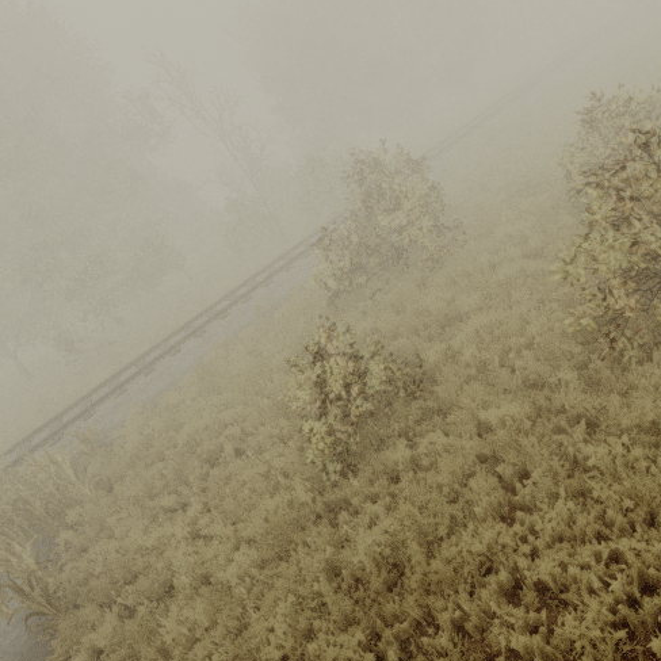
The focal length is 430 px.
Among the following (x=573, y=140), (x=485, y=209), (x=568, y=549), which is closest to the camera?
(x=568, y=549)

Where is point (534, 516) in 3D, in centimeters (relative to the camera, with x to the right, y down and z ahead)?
(238, 214, 501)

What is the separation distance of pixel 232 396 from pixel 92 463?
3.80 metres

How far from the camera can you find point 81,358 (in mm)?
23327

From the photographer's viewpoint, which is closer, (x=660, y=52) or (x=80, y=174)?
(x=660, y=52)

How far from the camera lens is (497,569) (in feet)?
16.1

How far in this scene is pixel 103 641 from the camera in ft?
22.6

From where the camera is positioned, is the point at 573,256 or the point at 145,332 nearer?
the point at 573,256

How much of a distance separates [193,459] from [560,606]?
24.2 feet

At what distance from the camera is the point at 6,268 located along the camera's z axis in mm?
18981

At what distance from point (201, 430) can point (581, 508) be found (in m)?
8.22

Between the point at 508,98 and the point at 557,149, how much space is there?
15.2 metres

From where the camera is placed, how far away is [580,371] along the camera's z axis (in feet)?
21.0

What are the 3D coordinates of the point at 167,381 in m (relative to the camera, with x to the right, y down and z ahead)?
(-5.08, 1.53, 14.38)

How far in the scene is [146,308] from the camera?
2611cm

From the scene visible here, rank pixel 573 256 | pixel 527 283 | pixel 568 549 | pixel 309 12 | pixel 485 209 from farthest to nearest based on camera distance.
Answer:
pixel 309 12 > pixel 485 209 > pixel 527 283 > pixel 573 256 > pixel 568 549

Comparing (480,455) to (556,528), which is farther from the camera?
(480,455)

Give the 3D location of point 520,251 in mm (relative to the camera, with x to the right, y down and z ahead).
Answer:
(4648, -1949, 10048)

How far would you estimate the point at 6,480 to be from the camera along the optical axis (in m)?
11.5

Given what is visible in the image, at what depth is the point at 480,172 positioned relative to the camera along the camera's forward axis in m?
16.7

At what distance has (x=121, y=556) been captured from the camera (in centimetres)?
826
